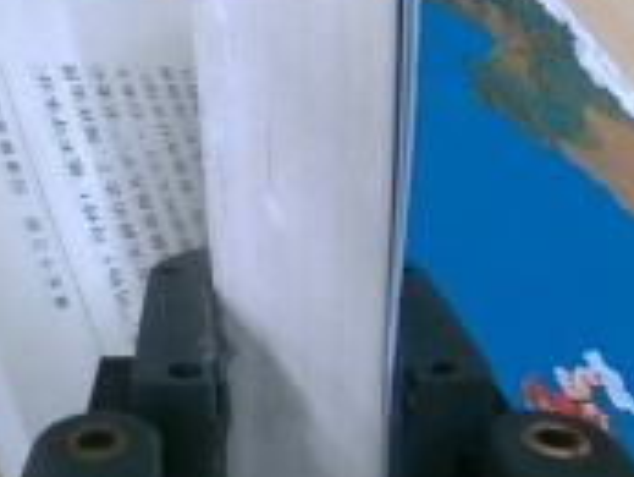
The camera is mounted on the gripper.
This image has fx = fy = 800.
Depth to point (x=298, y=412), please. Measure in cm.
8.6

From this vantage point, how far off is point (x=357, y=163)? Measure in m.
0.081

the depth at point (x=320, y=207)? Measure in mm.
82

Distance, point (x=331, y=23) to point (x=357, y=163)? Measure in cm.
1.4

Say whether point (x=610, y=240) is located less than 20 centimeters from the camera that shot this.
no

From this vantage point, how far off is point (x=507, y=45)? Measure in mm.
313

